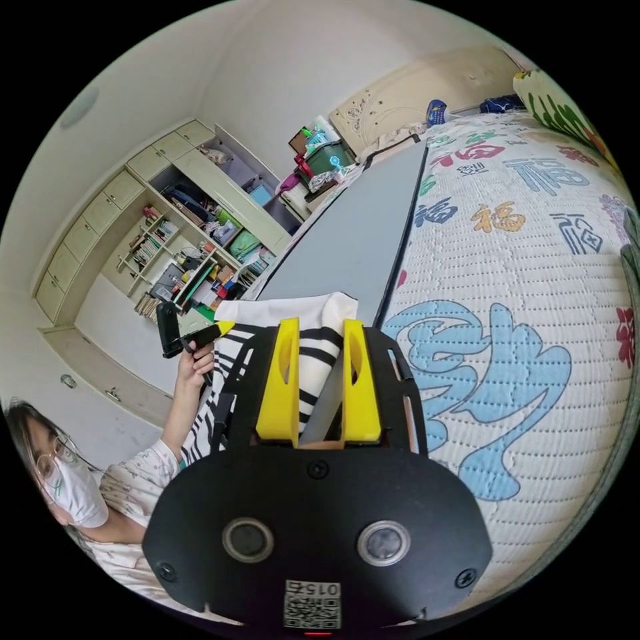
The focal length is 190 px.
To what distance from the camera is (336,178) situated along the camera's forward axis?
1.907m

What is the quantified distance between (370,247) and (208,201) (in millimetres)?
4077

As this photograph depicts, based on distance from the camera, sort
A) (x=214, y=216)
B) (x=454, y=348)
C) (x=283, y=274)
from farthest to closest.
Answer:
1. (x=214, y=216)
2. (x=283, y=274)
3. (x=454, y=348)

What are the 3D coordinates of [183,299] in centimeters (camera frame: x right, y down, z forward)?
(-238.8, -45.3, 282.6)

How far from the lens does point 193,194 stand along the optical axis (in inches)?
104.27

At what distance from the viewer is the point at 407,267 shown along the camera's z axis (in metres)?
0.282

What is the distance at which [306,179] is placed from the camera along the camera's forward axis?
7.935 feet

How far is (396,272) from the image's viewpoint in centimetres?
28.5

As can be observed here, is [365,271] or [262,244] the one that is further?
[262,244]

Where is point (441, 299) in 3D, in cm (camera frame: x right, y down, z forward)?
(15.8, -3.2, 20.7)

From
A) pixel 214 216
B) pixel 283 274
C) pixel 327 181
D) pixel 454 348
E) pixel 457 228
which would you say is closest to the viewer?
pixel 454 348

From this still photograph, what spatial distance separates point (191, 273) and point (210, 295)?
564mm

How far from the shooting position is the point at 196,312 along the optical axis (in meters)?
2.869

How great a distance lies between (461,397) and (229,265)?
376.7cm

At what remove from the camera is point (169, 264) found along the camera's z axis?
295.0 cm

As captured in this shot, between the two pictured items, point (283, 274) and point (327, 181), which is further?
point (327, 181)

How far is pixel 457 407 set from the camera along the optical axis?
0.444 feet

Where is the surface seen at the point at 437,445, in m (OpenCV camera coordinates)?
(0.110, 0.111, 0.131)

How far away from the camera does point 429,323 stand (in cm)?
20.4

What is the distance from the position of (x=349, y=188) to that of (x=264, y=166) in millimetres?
3063

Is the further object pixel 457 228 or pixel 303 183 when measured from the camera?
pixel 303 183

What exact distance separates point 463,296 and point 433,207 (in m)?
0.265

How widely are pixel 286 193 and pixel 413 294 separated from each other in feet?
10.838
